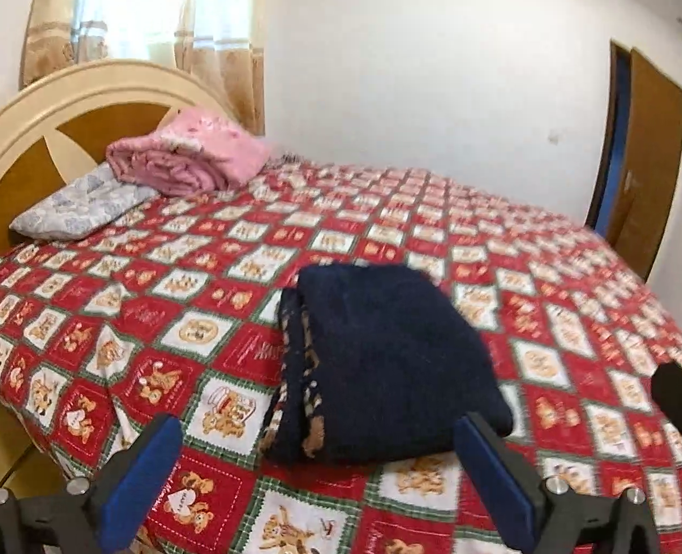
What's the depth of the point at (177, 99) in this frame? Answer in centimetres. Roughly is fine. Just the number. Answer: 119
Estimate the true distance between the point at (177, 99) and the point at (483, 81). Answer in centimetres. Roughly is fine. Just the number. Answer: 190
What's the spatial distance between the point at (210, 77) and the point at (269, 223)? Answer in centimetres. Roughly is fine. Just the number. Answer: 125
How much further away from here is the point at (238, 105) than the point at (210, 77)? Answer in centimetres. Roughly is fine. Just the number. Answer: 27
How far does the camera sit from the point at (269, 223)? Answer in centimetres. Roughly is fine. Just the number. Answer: 75
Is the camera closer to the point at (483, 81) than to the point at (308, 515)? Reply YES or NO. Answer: NO
